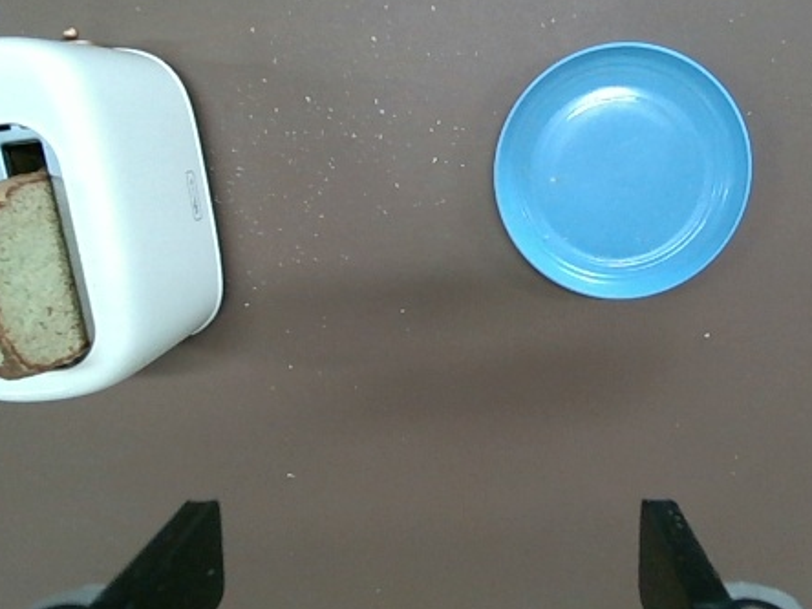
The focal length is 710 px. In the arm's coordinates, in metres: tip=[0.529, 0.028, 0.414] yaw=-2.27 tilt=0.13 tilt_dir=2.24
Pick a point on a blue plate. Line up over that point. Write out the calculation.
Blue plate: pixel (624, 152)
Where the gripper would land: (477, 213)
Offset right in the image ≈ 0.117 m
Offset up in the image ≈ 0.047 m
Image right, in the arm's axes = (cos(yaw), sin(yaw)) = (cos(-2.27), sin(-2.27)) = (-0.644, -0.765)
Image up, in the arm's axes = (-sin(yaw), cos(yaw)) = (0.765, -0.644)
Move = offset right × image right + offset up × image up = 0.117 × (-0.644, -0.765) + 0.047 × (0.765, -0.644) = (-0.039, -0.120) m
Target = tip + move = (0.529, 0.028) + (-0.039, -0.120) = (0.490, -0.092) m
Distance to move = √((-0.039)² + (-0.120)²) = 0.126 m
Lined up to begin with (within 0.02 m)? 0.126 ≥ 0.02, so no
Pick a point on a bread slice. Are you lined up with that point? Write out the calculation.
Bread slice: pixel (6, 258)
Where the gripper would land: (477, 213)
Offset right in the image ≈ -0.244 m
Offset up in the image ≈ 0.017 m (measured in the arm's xy plane; from this camera angle, the point appears below the landing spot)
Image right, in the arm's axes = (cos(yaw), sin(yaw)) = (cos(-2.27), sin(-2.27)) = (-0.644, -0.765)
Image up, in the arm's axes = (-sin(yaw), cos(yaw)) = (0.765, -0.644)
Move = offset right × image right + offset up × image up = -0.244 × (-0.644, -0.765) + 0.017 × (0.765, -0.644) = (0.170, 0.176) m
Target = tip + move = (0.529, 0.028) + (0.170, 0.176) = (0.699, 0.204) m
Distance to move = √(0.170² + 0.176²) = 0.245 m
Lined up (within 0.02 m)? 0.245 ≥ 0.02, so no
